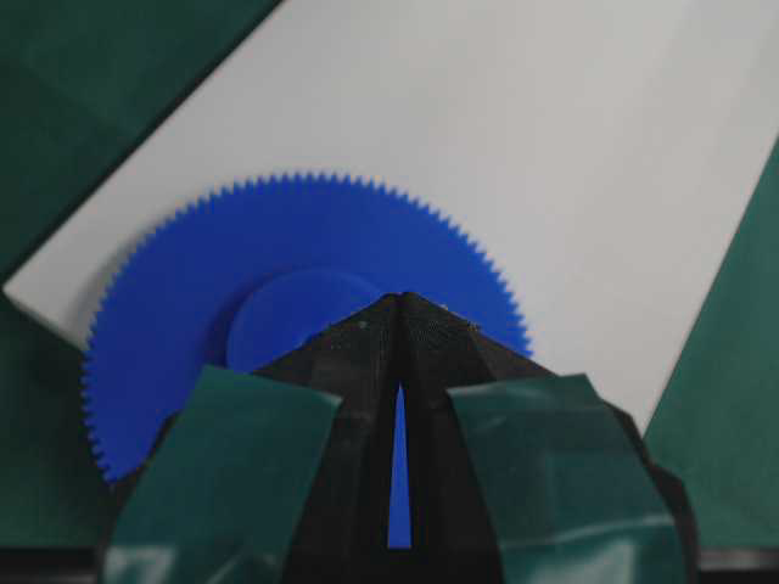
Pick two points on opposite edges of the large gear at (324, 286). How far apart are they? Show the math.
Real size ~ 14.0 cm
Edges: (87, 358), (473, 242)
Size in pixels = sqrt((473 - 87)**2 + (358 - 242)**2) = 403 px
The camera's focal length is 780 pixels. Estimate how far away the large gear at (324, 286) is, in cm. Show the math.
Depth = focal length * real size / size in pixels = 780 * 14.0 / 403 = 27.1 cm
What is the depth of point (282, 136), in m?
0.32
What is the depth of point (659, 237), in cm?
32.7
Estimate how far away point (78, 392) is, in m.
0.28
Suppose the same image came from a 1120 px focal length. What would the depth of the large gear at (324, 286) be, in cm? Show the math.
Depth = focal length * real size / size in pixels = 1120 * 14.0 / 403 = 38.9 cm
